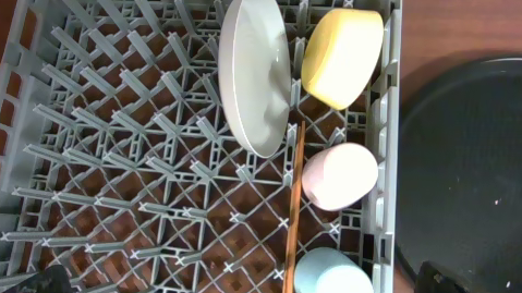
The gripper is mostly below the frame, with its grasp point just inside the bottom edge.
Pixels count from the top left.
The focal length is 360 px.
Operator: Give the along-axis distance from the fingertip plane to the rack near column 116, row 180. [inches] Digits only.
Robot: 13.9
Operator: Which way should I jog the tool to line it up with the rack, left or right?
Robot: left
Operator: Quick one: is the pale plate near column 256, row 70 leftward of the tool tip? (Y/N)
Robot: N
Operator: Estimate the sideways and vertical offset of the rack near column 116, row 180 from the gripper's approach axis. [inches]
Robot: 7.1 left / 6.7 down
